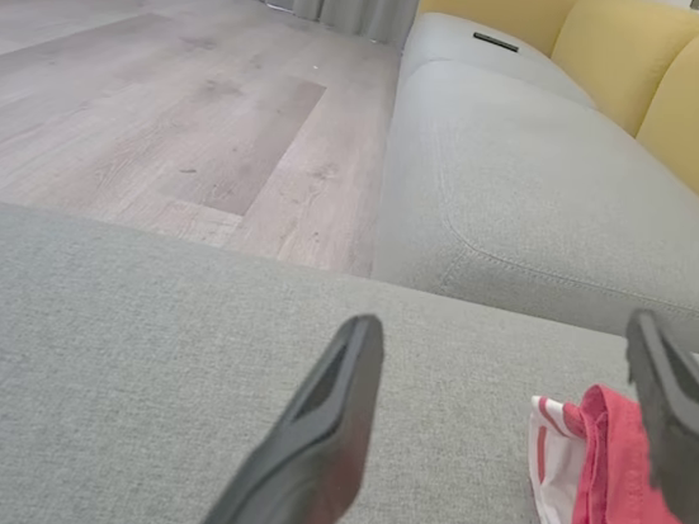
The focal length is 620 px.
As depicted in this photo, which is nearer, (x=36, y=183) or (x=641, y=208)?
(x=641, y=208)

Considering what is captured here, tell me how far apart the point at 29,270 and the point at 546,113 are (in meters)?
1.005

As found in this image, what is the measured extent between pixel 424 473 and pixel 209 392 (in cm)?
10.3

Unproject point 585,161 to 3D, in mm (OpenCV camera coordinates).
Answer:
(367, -160, 931)

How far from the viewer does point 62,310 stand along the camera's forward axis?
0.340 m

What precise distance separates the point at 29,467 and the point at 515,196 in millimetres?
590

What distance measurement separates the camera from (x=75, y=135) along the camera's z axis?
1448 millimetres

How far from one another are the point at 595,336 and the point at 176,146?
1263 mm

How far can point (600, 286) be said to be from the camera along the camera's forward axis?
62.5 cm

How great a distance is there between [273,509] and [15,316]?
295mm

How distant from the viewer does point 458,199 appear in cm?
72.5

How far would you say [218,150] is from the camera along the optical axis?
158.3 centimetres

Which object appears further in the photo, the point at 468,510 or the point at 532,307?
the point at 532,307

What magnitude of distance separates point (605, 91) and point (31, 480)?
1.945 meters

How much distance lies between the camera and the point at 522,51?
204.8 cm

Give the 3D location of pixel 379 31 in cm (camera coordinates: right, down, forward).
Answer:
(18.1, -132.0, 363.1)

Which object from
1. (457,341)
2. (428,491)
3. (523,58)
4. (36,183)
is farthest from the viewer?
(523,58)

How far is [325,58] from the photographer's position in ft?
9.158

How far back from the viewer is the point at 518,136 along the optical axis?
3.158 feet

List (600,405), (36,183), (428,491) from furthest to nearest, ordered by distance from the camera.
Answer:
(36,183) > (428,491) > (600,405)

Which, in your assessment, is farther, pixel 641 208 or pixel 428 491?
pixel 641 208

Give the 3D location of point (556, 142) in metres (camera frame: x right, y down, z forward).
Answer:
(0.335, -0.198, 0.980)

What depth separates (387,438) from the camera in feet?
0.946
